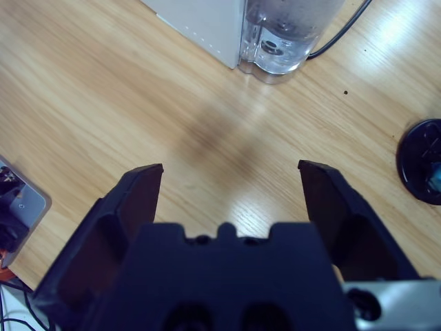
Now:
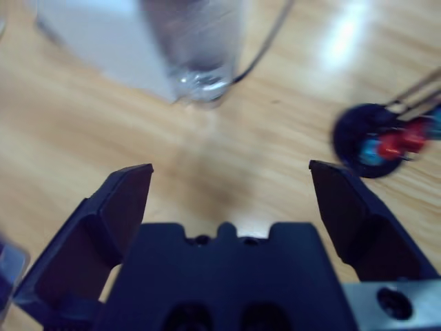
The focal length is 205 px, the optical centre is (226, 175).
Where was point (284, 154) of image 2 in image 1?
[340, 154]
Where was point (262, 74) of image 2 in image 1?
[339, 56]
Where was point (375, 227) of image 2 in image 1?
on the gripper
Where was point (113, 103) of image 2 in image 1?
[163, 52]
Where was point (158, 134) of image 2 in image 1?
[208, 101]
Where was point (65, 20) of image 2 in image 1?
out of view
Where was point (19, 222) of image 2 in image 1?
[42, 164]
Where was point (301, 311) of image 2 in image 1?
on the gripper
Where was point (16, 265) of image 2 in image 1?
[34, 209]
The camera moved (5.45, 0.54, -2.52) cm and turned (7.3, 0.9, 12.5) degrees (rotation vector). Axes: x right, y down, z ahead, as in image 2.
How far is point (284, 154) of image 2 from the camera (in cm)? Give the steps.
In image 1: (340, 154)
Lens distortion: small
Corrected for the turn = (340, 154) rotated by (-7.3, -0.9, -12.5) degrees = (330, 157)
Parallax in x = 330 - 284 = 46 px
Pixels from centre = 330 - 226 = 104 px
Depth = (focal length * move right - pixels from centre * move ahead) / parallax = (205 * 5.45 - 104 * (-2.52)) / 46 = (1117.25 - (-262.08)) / 46 = 1379.33 / 46 = 30.0 cm
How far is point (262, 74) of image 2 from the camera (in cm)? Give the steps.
In image 1: (339, 56)
Lens distortion: small
Corrected for the turn = (339, 56) rotated by (-7.3, -0.9, -12.5) degrees = (304, 70)
Parallax in x = 304 - 262 = 42 px
Pixels from centre = 304 - 226 = 78 px
Depth = (focal length * move right - pixels from centre * move ahead) / parallax = (205 * 5.45 - 78 * (-2.52)) / 42 = (1117.25 - (-196.56)) / 42 = 1313.81 / 42 = 31.3 cm
